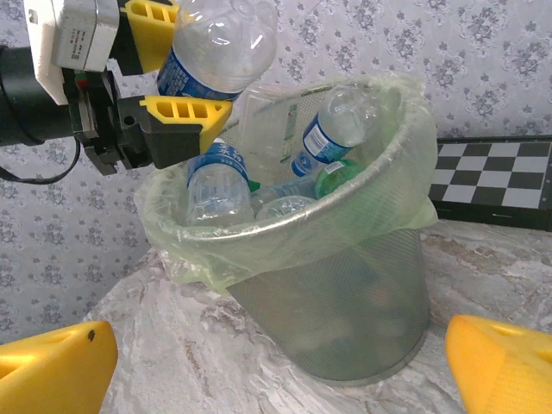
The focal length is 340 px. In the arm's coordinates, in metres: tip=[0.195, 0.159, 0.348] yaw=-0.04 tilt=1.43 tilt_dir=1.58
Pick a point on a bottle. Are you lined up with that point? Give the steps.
Bottle: pixel (222, 49)
Spot straight below the gripper: below the picture
Offset right in the picture ≈ -0.011 m
Offset up in the picture ≈ 0.163 m
Picture right, in the arm's axes = (cos(yaw), sin(yaw)) = (cos(-0.04), sin(-0.04)) = (0.999, -0.040)
Picture up, in the arm's axes = (-sin(yaw), cos(yaw)) = (0.040, 0.999)
Move = offset right · picture right + offset up · picture up = -0.011 · (0.999, -0.040) + 0.163 · (0.040, 0.999) = (-0.004, 0.163) m
Target = tip + move = (0.195, 0.159) + (-0.004, 0.163) = (0.191, 0.322) m
Length of the move = √((-0.004)² + 0.163²) = 0.163 m
Lined up (within 0.02 m)? 0.163 ≥ 0.02, so no
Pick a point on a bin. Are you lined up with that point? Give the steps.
Bin: pixel (326, 275)
Spot straight below the gripper: below the picture
Offset right in the picture ≈ -0.007 m
Offset up in the picture ≈ 0.133 m
Picture right, in the arm's axes = (cos(yaw), sin(yaw)) = (cos(-0.04), sin(-0.04)) = (0.999, -0.040)
Picture up, in the arm's axes = (-sin(yaw), cos(yaw)) = (0.040, 0.999)
Move = offset right · picture right + offset up · picture up = -0.007 · (0.999, -0.040) + 0.133 · (0.040, 0.999) = (-0.002, 0.133) m
Target = tip + move = (0.195, 0.159) + (-0.002, 0.133) = (0.193, 0.292) m
Length of the move = √((-0.002)² + 0.133²) = 0.133 m
Lined up (within 0.02 m)? 0.133 ≥ 0.02, so no
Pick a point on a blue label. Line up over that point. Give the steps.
Blue label: pixel (221, 153)
Spot straight below the gripper: below the picture
Offset right in the picture ≈ -0.078 m
Offset up in the picture ≈ 0.262 m
Picture right, in the arm's axes = (cos(yaw), sin(yaw)) = (cos(-0.04), sin(-0.04)) = (0.999, -0.040)
Picture up, in the arm's axes = (-sin(yaw), cos(yaw)) = (0.040, 0.999)
Move = offset right · picture right + offset up · picture up = -0.078 · (0.999, -0.040) + 0.262 · (0.040, 0.999) = (-0.067, 0.265) m
Target = tip + move = (0.195, 0.159) + (-0.067, 0.265) = (0.128, 0.424) m
Length of the move = √((-0.067)² + 0.265²) = 0.273 m
Lined up before moving (within 0.02 m)? 0.273 ≥ 0.02, so no
